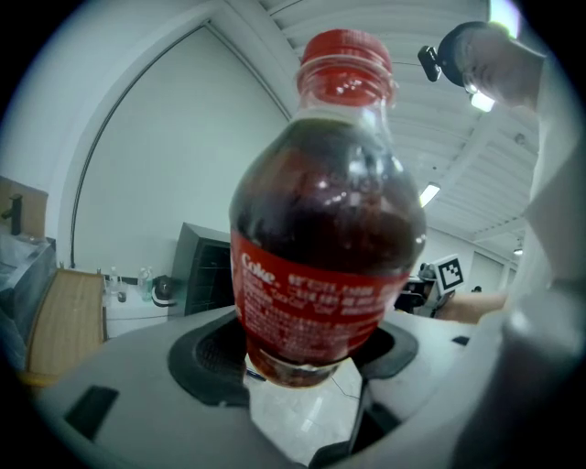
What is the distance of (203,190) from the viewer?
100.5cm

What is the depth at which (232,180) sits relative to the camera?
1.20 m

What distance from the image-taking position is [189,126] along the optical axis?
2.368 ft

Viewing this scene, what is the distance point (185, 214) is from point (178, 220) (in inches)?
2.86

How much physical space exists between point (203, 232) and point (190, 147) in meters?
0.69

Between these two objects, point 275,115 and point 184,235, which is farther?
point 275,115

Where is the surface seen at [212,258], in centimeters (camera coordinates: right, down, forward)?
(-49.5, 14.8, 76.5)

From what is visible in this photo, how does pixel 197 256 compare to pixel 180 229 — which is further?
pixel 180 229

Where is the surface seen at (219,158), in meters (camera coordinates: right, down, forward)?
(-0.646, -0.662, 1.019)

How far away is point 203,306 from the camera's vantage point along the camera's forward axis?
3.170 ft

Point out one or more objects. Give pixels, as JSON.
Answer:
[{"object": "cola bottle", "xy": [320, 228]}]

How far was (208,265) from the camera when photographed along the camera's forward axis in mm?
743

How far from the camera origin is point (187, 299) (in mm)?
587

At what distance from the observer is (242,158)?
1196 mm

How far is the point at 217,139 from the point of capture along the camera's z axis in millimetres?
940

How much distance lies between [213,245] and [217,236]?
0.391 feet

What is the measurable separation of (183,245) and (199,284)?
40.5 cm
